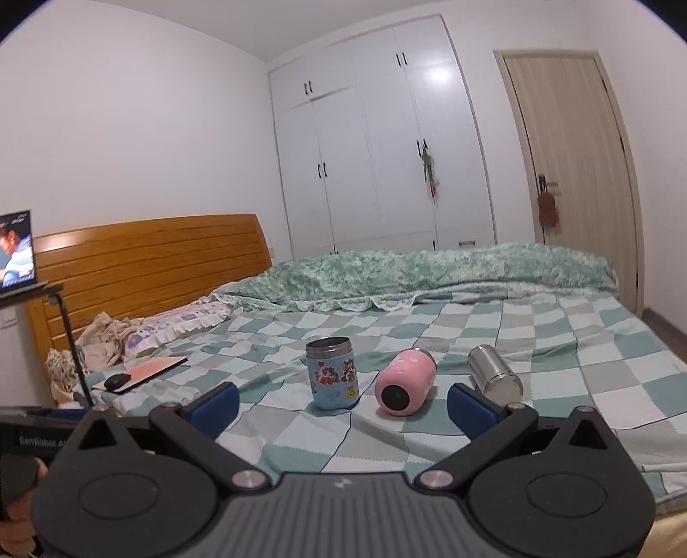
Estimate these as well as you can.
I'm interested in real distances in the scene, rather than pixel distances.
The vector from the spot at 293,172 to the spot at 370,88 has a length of 1.01 metres.
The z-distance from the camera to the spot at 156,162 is 1.58 metres.
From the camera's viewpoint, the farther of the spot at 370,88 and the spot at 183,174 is the spot at 370,88.
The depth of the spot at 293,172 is 2.63 metres.
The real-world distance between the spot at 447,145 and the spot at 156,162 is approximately 1.98 metres.
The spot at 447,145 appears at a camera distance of 2.01 metres.
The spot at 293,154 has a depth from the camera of 2.58 metres.
